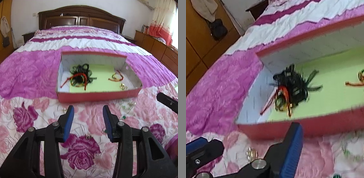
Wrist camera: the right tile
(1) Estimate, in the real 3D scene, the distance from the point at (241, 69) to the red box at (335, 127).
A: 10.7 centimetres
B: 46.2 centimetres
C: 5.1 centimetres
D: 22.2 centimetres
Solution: B
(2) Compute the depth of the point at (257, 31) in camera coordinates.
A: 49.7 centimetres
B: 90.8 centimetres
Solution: B
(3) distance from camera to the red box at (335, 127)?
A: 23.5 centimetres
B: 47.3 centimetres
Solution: A
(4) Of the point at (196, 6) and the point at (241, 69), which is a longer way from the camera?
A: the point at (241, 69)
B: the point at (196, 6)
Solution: B
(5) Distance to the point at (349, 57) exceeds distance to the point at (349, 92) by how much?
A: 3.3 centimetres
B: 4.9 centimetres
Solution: B
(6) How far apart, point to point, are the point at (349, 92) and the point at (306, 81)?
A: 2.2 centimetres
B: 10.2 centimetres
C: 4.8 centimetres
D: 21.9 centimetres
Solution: B
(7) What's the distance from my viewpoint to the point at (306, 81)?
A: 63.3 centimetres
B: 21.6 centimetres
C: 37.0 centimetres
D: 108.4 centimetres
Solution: C
